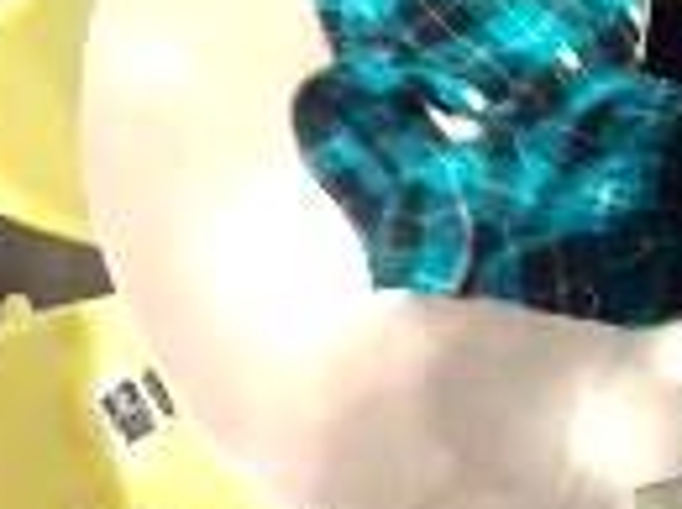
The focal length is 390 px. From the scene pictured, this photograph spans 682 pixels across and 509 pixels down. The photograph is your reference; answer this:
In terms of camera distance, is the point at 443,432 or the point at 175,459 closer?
the point at 443,432

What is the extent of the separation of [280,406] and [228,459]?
0.072 meters

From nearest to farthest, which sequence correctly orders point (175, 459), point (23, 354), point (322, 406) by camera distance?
point (322, 406) → point (23, 354) → point (175, 459)

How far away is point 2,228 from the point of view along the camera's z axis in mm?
1567

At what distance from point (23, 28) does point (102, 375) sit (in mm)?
700

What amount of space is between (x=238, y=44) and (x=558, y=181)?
257 mm

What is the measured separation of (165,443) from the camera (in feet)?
2.239

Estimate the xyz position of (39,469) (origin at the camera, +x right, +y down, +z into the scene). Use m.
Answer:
(-0.551, 0.439, 0.553)

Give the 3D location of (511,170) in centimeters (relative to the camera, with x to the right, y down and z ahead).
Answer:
(10.4, -4.8, 23.3)

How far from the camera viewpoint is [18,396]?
559 mm

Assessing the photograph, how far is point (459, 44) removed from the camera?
23.6 cm

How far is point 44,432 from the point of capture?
595mm

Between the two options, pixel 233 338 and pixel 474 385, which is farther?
pixel 233 338

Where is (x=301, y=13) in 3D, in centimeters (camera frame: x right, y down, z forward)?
(-2.2, -19.0, 28.0)

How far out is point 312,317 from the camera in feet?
0.906

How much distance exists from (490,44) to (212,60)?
0.715ft

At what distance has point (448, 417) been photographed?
0.252 meters

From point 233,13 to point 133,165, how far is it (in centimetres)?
16.6

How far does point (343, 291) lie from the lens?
0.886ft

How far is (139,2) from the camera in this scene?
0.325m

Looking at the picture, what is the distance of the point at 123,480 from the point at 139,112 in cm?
77.5

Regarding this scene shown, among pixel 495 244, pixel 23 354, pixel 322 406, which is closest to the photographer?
pixel 495 244

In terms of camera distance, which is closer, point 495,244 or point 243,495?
point 495,244
